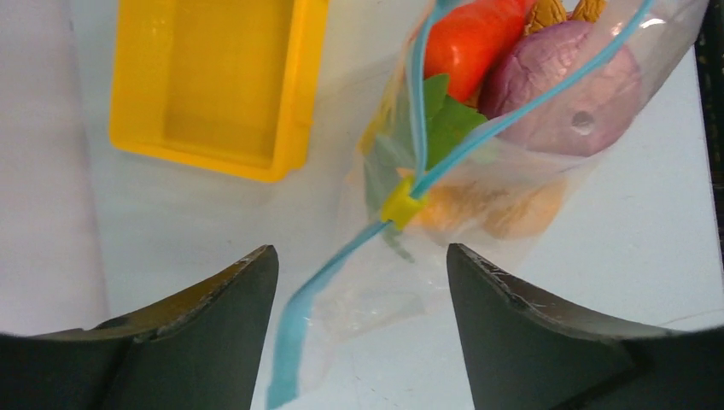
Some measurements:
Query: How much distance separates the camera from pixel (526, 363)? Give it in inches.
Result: 3.0 in
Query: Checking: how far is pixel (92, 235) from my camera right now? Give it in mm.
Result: 542 mm
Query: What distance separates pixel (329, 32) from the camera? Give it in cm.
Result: 37.5 cm
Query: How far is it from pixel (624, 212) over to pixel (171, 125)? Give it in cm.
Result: 49.6 cm
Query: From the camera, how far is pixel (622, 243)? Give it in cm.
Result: 28.7 cm
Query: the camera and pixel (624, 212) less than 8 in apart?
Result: no
